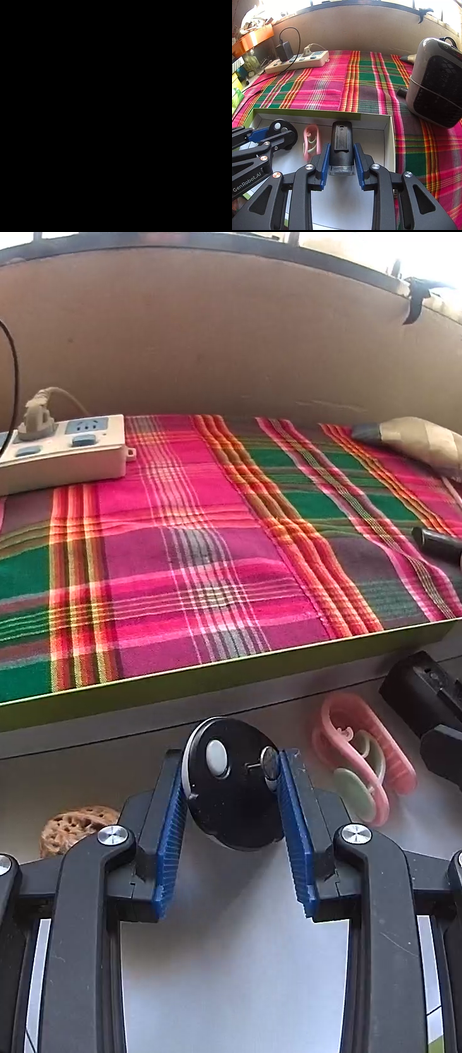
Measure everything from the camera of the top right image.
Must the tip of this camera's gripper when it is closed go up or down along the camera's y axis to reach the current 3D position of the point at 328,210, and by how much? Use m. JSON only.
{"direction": "down", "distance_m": 0.072}

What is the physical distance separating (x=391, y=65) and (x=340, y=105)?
0.701ft

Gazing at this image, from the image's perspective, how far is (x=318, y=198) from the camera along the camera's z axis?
0.10 meters

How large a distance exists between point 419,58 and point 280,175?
0.20 meters

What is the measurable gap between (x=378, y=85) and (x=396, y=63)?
0.15 m

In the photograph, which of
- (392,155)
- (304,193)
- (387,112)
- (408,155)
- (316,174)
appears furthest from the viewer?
(387,112)

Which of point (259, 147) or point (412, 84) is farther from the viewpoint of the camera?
point (412, 84)

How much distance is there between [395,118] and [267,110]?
0.714ft

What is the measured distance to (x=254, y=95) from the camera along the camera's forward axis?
23.5 cm

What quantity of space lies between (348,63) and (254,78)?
426 millimetres

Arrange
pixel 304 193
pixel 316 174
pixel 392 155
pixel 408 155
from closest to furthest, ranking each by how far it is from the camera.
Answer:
pixel 304 193
pixel 316 174
pixel 392 155
pixel 408 155

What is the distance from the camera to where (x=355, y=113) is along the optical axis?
13.1 centimetres

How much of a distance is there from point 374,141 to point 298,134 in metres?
0.12

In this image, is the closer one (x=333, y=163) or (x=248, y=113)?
(x=333, y=163)

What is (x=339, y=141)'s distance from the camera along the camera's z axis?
0.377 ft

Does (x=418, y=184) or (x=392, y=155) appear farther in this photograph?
(x=392, y=155)

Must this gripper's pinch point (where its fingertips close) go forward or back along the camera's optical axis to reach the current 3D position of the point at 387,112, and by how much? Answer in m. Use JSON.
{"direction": "forward", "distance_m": 0.048}

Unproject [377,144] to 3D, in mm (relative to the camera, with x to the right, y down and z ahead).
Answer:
(41, 39, 140)

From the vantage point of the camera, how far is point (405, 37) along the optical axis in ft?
1.02

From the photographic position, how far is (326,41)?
0.40 m

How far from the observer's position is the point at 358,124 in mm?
148

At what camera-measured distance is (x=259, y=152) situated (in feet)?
0.25

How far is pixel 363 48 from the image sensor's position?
0.40 meters

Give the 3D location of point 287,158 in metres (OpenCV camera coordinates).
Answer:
(-0.087, 0.063, 0.133)

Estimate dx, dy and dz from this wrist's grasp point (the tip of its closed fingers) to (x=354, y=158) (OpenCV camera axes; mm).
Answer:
(14, 5, -18)

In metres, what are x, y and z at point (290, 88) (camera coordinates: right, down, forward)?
(-0.136, -0.066, 0.236)

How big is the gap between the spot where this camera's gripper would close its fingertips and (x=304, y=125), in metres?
0.08
